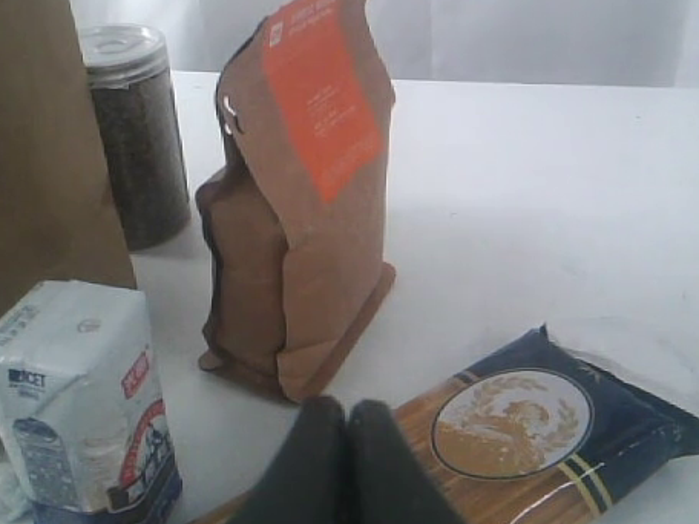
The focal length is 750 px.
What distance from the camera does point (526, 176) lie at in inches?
22.16

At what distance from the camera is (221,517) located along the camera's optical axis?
0.961ft

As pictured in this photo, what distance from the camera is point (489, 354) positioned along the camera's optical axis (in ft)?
1.294

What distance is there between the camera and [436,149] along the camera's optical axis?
61.3 centimetres

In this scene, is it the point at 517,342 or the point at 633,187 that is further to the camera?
the point at 633,187

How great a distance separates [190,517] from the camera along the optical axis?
1.037 feet

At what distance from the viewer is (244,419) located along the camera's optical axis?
0.364 meters

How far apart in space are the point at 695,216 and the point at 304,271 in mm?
299

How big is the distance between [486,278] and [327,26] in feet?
0.630

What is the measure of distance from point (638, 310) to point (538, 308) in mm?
53

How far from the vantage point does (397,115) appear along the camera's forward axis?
2.233ft

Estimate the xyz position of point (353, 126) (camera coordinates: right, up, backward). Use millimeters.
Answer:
(2, 63, -350)

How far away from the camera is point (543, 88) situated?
71.7 centimetres

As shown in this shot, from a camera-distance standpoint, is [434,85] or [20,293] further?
[434,85]

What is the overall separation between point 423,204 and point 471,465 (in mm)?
264

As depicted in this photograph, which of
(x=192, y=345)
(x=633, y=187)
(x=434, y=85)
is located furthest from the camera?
(x=434, y=85)

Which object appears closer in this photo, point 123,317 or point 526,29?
point 123,317

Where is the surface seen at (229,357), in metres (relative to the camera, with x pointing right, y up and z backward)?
(-0.061, -0.048, -0.383)

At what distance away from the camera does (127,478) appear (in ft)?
0.902

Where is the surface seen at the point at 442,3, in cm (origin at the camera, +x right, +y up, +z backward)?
(9.3, 25.9, -75.5)

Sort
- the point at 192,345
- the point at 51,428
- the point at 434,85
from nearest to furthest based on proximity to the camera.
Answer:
the point at 51,428, the point at 192,345, the point at 434,85

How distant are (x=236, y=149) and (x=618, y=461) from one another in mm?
195
